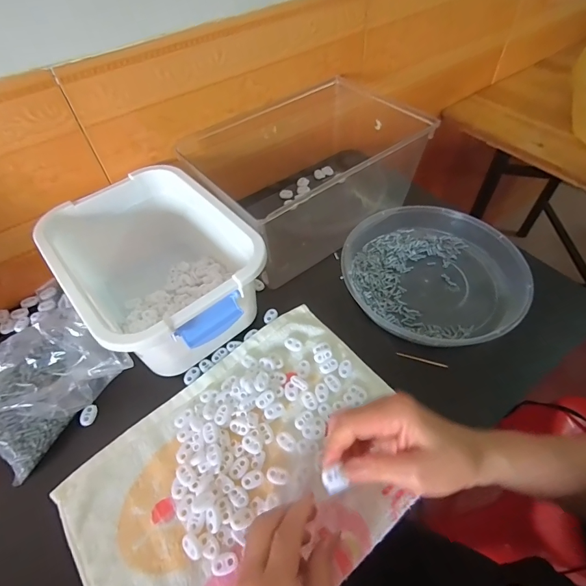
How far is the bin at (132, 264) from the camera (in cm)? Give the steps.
Endpoints: (102, 189), (211, 354)
Actual span ≈ 24.5 cm
Span in the image = √((211 - 102)² + (354 - 189)²) = 198 px
Focal length ≈ 360 px
Depth = focal length · actual span / span in the image = 360 · 24.5 / 198 = 44.5 cm
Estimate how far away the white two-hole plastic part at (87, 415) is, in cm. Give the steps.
Endpoints: (93, 404), (83, 427)
Actual span ≈ 2.8 cm
Span in the image = √((93 - 83)² + (427 - 404)²) = 25 px
Depth = focal length · actual span / span in the image = 360 · 2.8 / 25 = 40.3 cm
